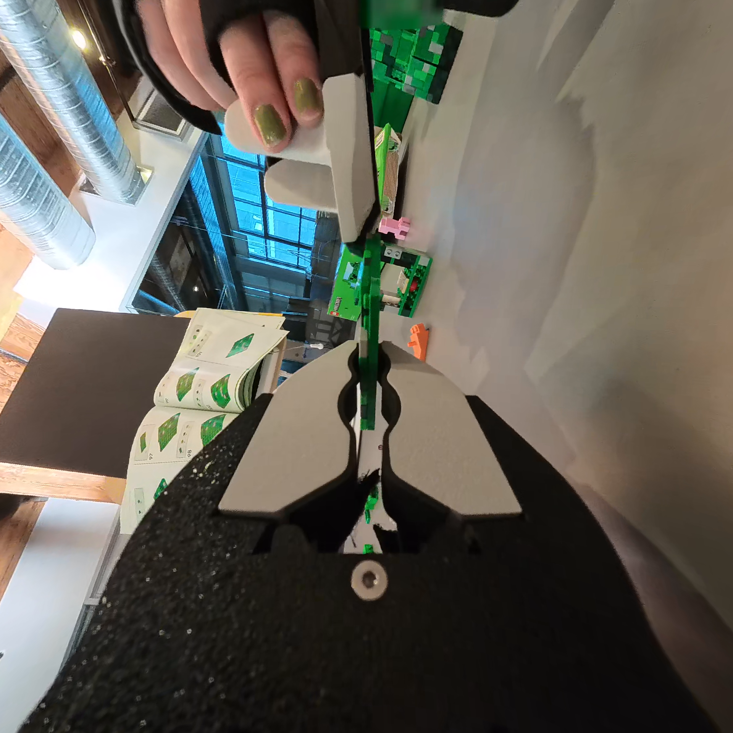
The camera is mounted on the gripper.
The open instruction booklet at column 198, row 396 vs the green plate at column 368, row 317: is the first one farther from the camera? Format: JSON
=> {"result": true}
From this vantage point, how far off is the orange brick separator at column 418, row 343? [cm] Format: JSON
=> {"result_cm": 27.5}
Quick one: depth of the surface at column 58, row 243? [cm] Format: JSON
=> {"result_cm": 232.4}
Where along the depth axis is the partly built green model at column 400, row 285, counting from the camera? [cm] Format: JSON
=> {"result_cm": 33.2}
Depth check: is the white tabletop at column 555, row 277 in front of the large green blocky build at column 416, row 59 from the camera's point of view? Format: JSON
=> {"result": true}
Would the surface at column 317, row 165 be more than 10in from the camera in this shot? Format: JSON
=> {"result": false}
